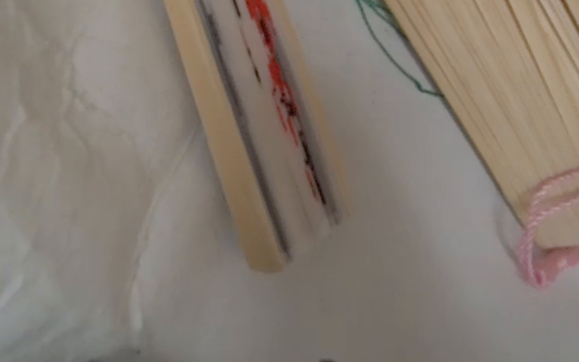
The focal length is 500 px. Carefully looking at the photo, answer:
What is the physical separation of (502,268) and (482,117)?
0.153ft

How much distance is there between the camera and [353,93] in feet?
0.526

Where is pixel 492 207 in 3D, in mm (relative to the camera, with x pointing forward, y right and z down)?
(183, 67, 7)

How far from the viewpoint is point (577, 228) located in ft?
0.577

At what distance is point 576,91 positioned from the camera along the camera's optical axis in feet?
0.498

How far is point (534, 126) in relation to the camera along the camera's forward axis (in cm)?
16.3

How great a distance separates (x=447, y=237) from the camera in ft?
0.562

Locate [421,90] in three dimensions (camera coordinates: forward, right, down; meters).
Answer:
(0.175, 0.043, -0.030)

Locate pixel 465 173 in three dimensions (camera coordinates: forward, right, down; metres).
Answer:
(0.181, 0.058, -0.004)

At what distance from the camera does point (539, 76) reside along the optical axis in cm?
15.4

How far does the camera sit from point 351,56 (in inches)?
6.38

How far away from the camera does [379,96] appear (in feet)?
0.546

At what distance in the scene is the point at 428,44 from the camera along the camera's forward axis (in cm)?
16.3
